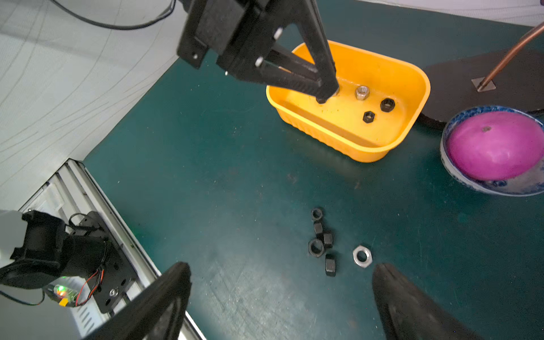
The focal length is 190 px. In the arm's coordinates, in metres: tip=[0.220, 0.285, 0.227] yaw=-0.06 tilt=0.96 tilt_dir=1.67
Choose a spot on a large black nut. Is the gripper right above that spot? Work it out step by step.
Large black nut: at (329, 260)
Spot straight below the gripper: (310, 273)
Offset right in the picture ≈ 0.029 m
Offset up in the picture ≈ 0.016 m
Picture right, in the arm's axes = (cos(yaw), sin(yaw)) = (cos(-0.06), sin(-0.06)) = (0.998, -0.060)
Picture up, in the arm's axes = (-sin(yaw), cos(yaw)) = (0.060, 0.998)
Move = offset right · picture right + offset up · picture up = 0.029 · (0.998, -0.060) + 0.016 · (0.060, 0.998) = (0.030, 0.014) m
New position = tip + move = (0.220, 0.285) + (0.030, 0.014) = (0.250, 0.299) m
Length of the move = √(0.030² + 0.014²) = 0.033 m
Lined up (within 0.02 m)? 0.033 ≥ 0.02, so no
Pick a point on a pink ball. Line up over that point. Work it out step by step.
Pink ball: at (495, 144)
Spot straight below the gripper: (310, 273)
Offset right in the picture ≈ 0.229 m
Offset up in the picture ≈ 0.126 m
Picture right, in the arm's axes = (cos(yaw), sin(yaw)) = (cos(-0.06), sin(-0.06)) = (0.998, -0.060)
Picture up, in the arm's axes = (-sin(yaw), cos(yaw)) = (0.060, 0.998)
Move = offset right · picture right + offset up · picture up = 0.229 · (0.998, -0.060) + 0.126 · (0.060, 0.998) = (0.236, 0.112) m
New position = tip + move = (0.220, 0.285) + (0.236, 0.112) = (0.456, 0.397) m
Length of the move = √(0.236² + 0.112²) = 0.261 m
Already lined up (within 0.02 m)? 0.261 ≥ 0.02, so no
